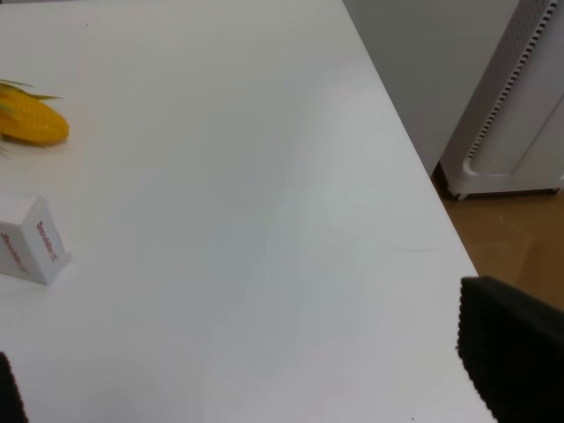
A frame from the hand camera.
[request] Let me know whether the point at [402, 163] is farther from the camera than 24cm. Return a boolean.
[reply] true
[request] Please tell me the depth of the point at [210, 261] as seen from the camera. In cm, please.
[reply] Looks like 37.9cm.
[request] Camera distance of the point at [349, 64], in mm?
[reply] Close to 558mm.
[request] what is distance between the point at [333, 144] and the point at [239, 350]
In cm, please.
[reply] Best guess: 21.5cm.
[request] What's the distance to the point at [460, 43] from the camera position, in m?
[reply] Looks like 0.890m.
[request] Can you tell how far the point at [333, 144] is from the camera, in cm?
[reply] Estimated at 47.6cm.
